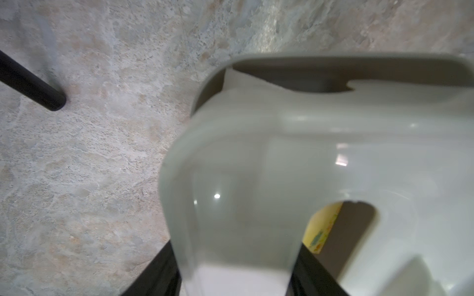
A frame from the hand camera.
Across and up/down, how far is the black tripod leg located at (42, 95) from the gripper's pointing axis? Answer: Move the gripper 14.8 cm left and 6.7 cm up.
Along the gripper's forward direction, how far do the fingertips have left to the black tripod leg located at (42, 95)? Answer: About 7.1 cm.
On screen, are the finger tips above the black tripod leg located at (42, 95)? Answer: No.
